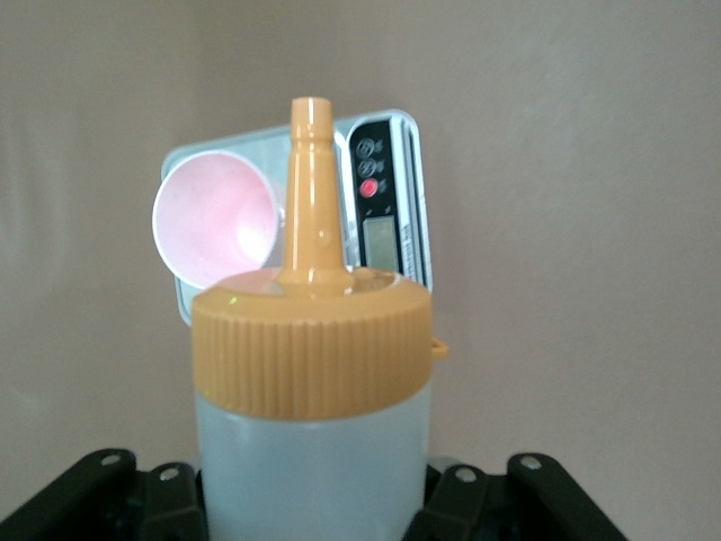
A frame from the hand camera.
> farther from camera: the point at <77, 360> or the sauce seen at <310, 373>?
That would be the point at <77, 360>.
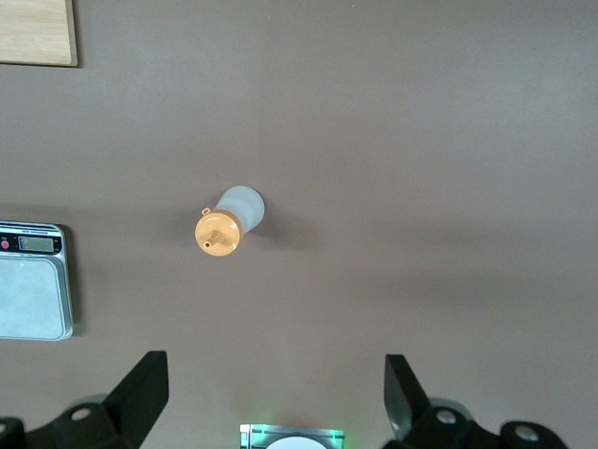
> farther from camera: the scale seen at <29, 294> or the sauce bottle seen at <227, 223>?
That would be the scale.
